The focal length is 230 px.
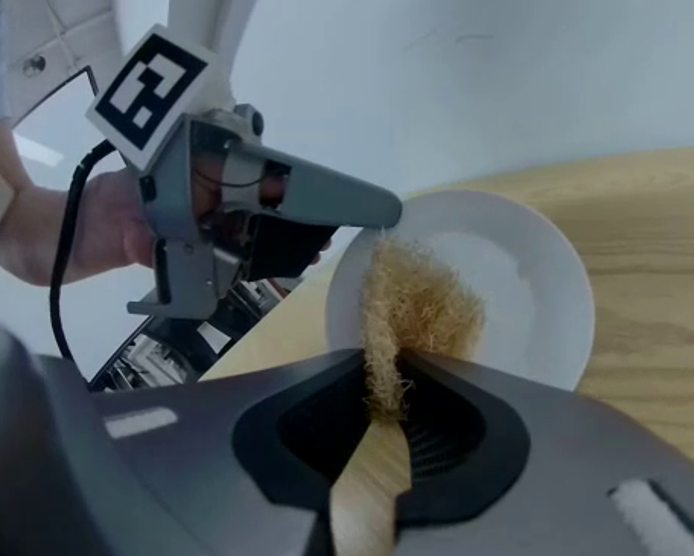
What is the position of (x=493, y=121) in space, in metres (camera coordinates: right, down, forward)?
(0.200, -0.215, 0.231)

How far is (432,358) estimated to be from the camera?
0.309 feet

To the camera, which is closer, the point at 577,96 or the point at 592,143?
the point at 577,96

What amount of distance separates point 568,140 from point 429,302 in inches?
11.70

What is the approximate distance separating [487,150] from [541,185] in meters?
0.112

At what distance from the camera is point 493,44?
15.7cm

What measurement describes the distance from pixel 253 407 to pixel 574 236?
22.4cm

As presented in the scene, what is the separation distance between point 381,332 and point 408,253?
0.143ft

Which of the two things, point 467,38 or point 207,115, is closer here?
point 207,115

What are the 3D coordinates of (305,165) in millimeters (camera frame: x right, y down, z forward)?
(-23, -56, 107)

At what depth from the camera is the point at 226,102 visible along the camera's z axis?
10.7cm

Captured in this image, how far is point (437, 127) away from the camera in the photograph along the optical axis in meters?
0.301

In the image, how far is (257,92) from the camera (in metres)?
0.551

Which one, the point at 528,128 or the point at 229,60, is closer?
the point at 528,128

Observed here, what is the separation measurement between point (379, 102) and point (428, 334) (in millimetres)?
409

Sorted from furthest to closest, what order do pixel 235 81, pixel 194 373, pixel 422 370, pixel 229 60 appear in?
pixel 194 373, pixel 235 81, pixel 229 60, pixel 422 370

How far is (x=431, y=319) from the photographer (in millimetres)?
115

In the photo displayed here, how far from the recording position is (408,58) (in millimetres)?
244

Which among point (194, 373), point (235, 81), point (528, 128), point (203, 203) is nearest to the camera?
point (203, 203)

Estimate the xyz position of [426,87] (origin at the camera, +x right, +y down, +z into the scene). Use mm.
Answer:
(114, -289, 263)

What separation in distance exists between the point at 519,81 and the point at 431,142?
6.82 inches

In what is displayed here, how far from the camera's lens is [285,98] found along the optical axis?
490mm

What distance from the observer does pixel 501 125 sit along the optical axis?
228 mm
